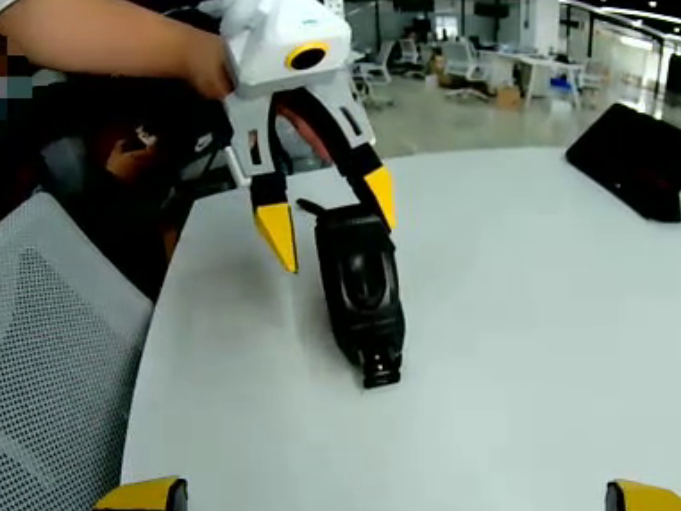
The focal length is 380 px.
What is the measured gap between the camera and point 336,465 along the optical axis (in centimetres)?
18.8

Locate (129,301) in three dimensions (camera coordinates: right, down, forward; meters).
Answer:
(-0.205, 0.038, 0.323)

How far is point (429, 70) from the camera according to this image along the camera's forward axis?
442.2 cm

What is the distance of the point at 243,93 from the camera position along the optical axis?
239mm

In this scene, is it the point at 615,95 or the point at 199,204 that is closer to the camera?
the point at 199,204

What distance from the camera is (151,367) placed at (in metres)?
0.27

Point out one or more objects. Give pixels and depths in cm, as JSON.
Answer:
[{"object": "small hook", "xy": [379, 374], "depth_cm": 22.6}]

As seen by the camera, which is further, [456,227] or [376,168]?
[456,227]

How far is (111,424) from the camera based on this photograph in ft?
0.79

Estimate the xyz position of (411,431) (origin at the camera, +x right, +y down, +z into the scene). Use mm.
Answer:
(39, 102, 199)

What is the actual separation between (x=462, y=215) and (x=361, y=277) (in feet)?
0.72

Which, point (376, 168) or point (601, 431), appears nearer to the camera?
point (601, 431)

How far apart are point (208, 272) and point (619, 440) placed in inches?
14.89

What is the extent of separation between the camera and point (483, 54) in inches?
151.37

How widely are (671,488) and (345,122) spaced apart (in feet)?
1.07

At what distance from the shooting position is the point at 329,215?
246 mm

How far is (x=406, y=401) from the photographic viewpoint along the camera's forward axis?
0.22 meters

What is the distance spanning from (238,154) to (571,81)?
462.3 cm
